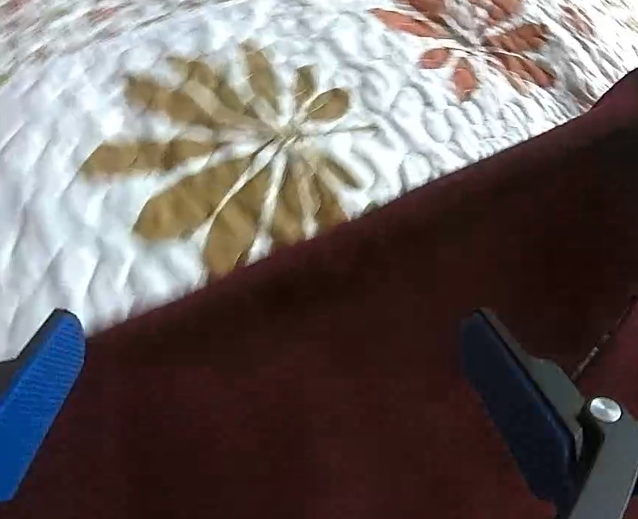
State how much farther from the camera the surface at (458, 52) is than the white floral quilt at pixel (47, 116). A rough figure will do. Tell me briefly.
About 101 millimetres further away.
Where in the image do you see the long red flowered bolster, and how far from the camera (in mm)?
This image doesn't seem to have a long red flowered bolster in it.
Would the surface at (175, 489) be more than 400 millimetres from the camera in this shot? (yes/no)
no
